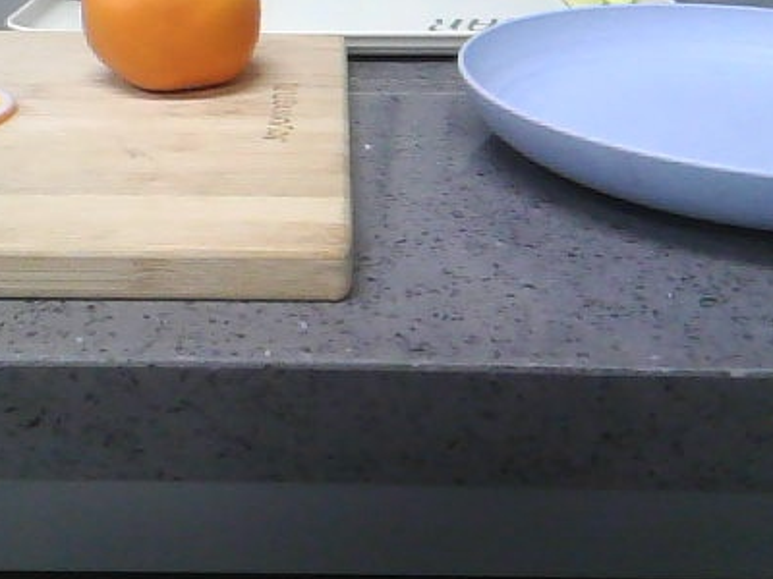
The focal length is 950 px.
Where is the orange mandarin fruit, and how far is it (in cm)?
(153, 16), 36.7 cm
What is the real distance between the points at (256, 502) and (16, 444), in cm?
7.4
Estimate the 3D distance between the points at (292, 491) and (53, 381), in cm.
8.2
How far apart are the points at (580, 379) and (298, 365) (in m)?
0.073
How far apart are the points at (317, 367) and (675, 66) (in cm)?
29.9
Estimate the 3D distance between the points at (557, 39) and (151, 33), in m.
0.200
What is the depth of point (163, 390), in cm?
24.8
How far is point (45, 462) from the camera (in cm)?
25.9
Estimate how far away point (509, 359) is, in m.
0.245
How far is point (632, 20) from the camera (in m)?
0.471
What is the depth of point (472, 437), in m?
0.252
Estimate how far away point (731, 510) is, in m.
0.286
